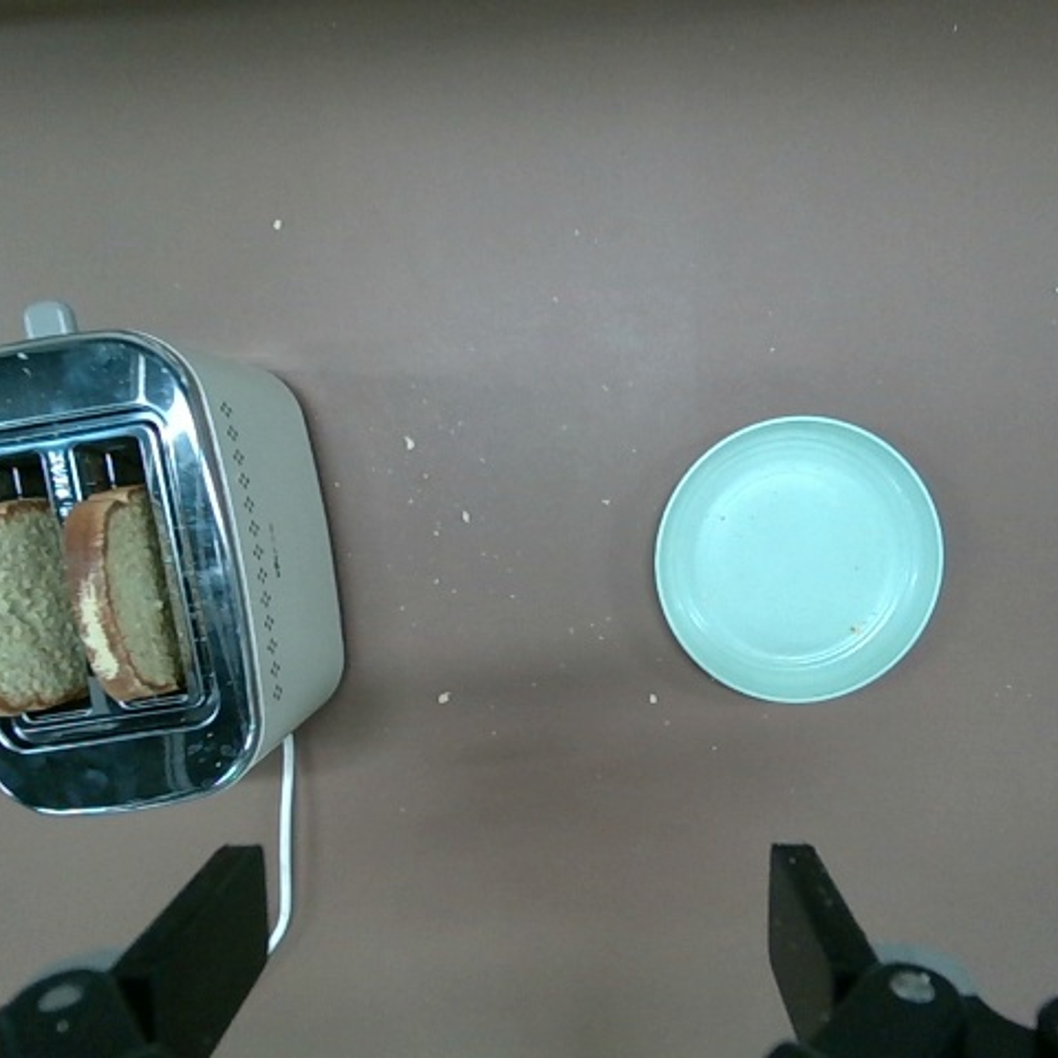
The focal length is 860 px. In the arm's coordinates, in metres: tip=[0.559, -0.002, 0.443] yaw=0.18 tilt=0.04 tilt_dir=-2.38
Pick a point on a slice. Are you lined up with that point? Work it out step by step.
Slice: pixel (5, 640)
Going straight down, the gripper lands at: (578, 558)
Error right in the image: about -0.271 m
Error up in the image: about -0.009 m
Image right, in the arm's axes = (cos(yaw), sin(yaw)) = (cos(0.18), sin(0.18)) = (0.984, 0.179)
Image up, in the arm's axes = (-sin(yaw), cos(yaw)) = (-0.179, 0.984)
Move = error right * image right + error up * image up = -0.271 * (0.984, 0.179) + (-0.009) * (-0.179, 0.984) = (-0.265, -0.057) m
Goal = tip + move = (0.559, -0.002) + (-0.265, -0.057) = (0.294, -0.059) m
Length of the move = sqrt((-0.265)^2 + (-0.057)^2) = 0.271 m
Lined up (within 0.02 m)? 0.271 >= 0.02, so no
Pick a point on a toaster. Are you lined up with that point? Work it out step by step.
Toaster: pixel (69, 413)
Going straight down, the gripper lands at: (578, 558)
Error right in the image: about -0.247 m
Error up in the image: about 0.100 m
Image right, in the arm's axes = (cos(yaw), sin(yaw)) = (cos(0.18), sin(0.18)) = (0.984, 0.179)
Image up, in the arm's axes = (-sin(yaw), cos(yaw)) = (-0.179, 0.984)
Move = error right * image right + error up * image up = -0.247 * (0.984, 0.179) + 0.100 * (-0.179, 0.984) = (-0.261, 0.054) m
Goal = tip + move = (0.559, -0.002) + (-0.261, 0.054) = (0.298, 0.052) m
Length of the move = sqrt((-0.261)^2 + 0.054^2) = 0.267 m
Lined up (within 0.02 m)? 0.267 >= 0.02, so no
